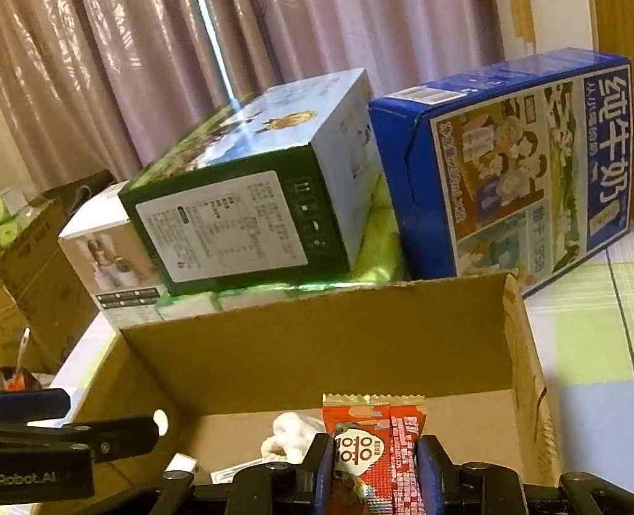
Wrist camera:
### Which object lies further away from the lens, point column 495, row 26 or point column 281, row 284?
Point column 495, row 26.

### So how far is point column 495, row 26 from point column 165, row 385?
Around 48.5 inches.

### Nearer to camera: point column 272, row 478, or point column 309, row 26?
Point column 272, row 478.

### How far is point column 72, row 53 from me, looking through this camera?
Around 53.6 inches.

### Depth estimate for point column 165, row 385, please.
Around 16.6 inches.

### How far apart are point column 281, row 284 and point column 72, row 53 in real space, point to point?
Around 57.9 inches.

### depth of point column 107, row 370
Around 14.2 inches.

